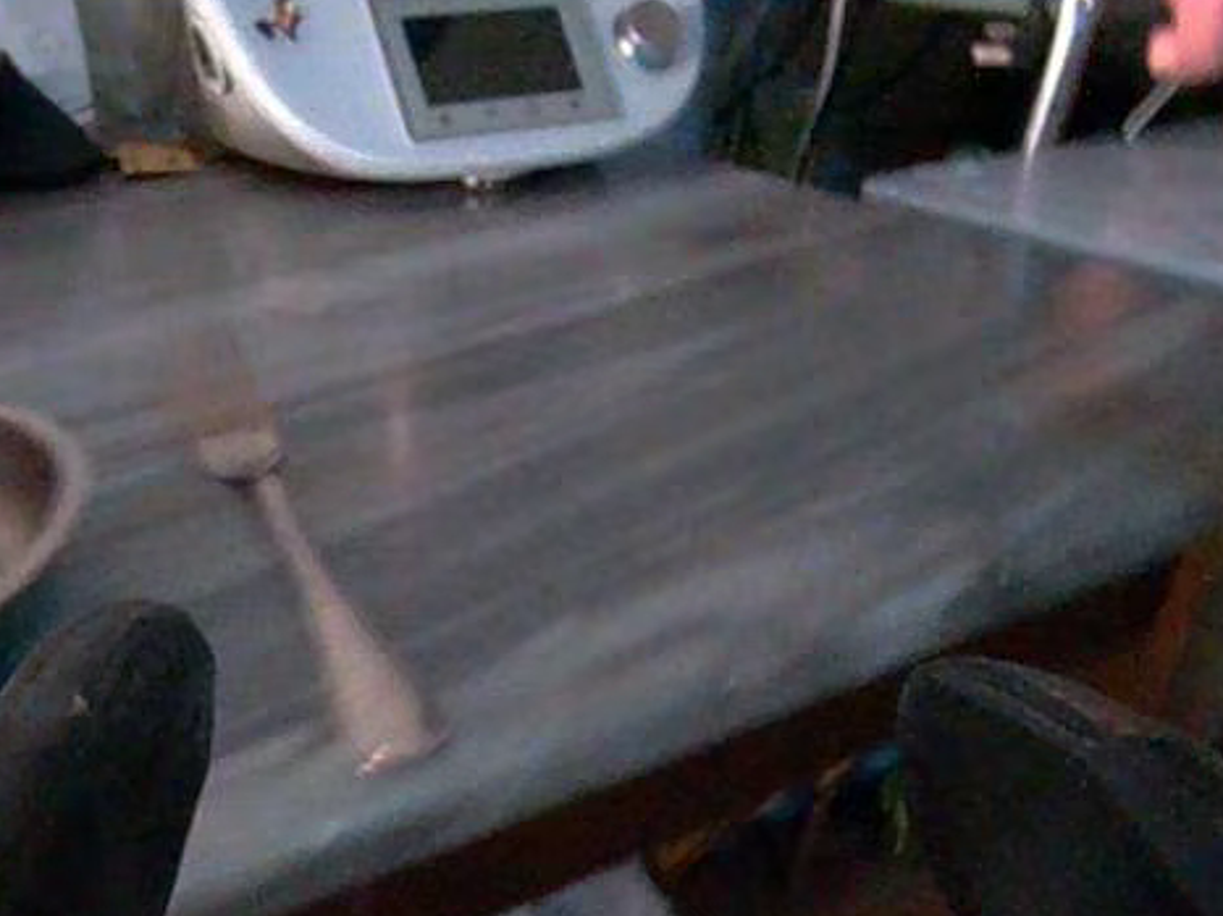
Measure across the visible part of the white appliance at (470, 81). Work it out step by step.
Real size ≈ 27.3 cm
Opposite edges: (200, 81), (694, 81)
Size in pixels = 694 − 200 = 494 px
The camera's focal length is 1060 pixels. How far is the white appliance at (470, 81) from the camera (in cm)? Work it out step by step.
Distance from the camera = focal length × real size ÷ size in pixels = 1060 × 27.3 ÷ 494 = 58.6 cm
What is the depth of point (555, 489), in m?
0.295
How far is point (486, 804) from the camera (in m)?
0.207
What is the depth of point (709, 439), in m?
0.319
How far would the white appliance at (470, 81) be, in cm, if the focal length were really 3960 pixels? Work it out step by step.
Distance from the camera = focal length × real size ÷ size in pixels = 3960 × 27.3 ÷ 494 = 218.8 cm
